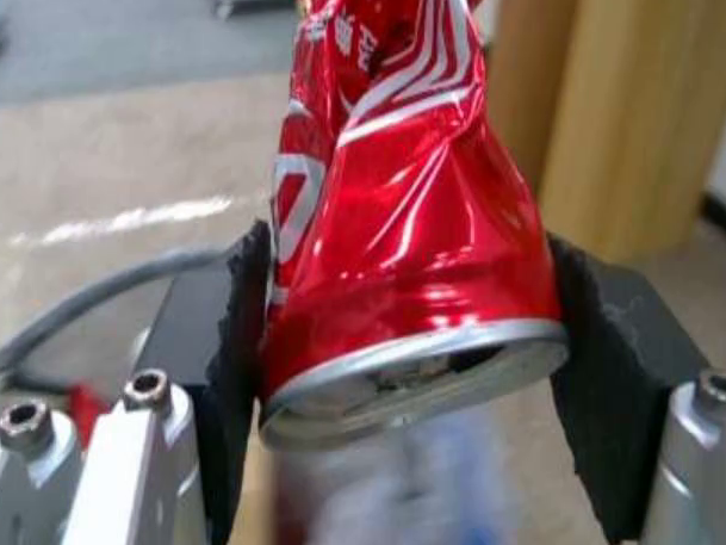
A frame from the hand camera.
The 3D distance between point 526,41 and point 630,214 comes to 30.9 centimetres.
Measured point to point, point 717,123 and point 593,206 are 26.6 centimetres apart.
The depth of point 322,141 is 11.6 centimetres.
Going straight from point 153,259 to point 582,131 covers 74.5 centimetres.
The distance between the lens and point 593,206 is 103.7 centimetres.
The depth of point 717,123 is 106.8 centimetres.
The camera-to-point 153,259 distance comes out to 101.8 centimetres.
